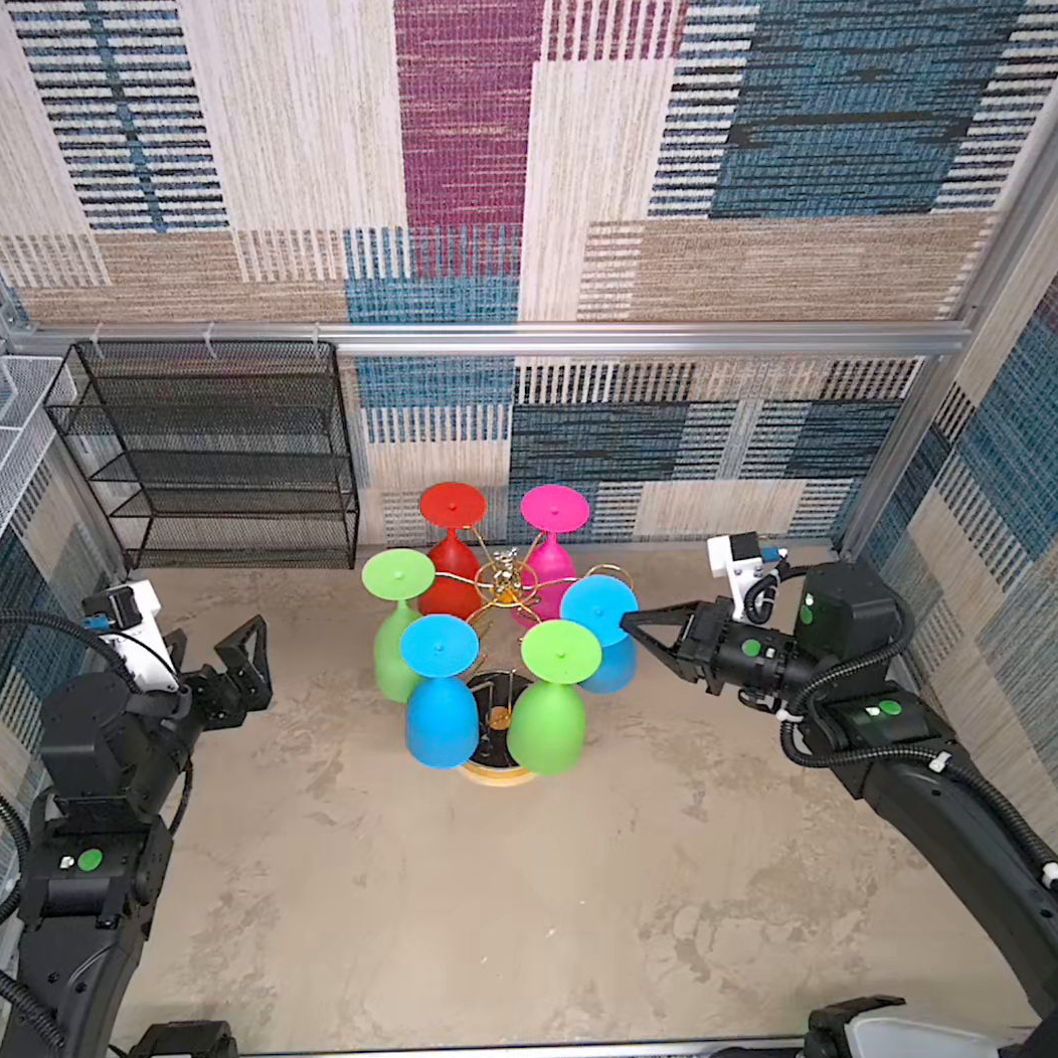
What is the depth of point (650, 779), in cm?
98.4
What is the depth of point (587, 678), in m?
0.700
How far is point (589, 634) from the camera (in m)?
0.729
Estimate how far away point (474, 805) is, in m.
0.962
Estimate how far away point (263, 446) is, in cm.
111.3
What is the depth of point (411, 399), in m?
1.056
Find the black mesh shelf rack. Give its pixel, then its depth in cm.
(218, 455), 113.0 cm
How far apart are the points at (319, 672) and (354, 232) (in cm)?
56.4
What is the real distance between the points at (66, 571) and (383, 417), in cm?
51.6
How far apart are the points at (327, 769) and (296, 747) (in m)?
0.058
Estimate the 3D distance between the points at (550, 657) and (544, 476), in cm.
51.9
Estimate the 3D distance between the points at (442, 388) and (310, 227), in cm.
26.5
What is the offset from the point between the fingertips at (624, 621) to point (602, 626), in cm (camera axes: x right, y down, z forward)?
-2.1, 0.5, -0.3
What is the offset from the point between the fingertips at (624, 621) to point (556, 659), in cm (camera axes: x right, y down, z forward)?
-7.0, 3.6, -3.0
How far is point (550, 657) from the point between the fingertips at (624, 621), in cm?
8.8
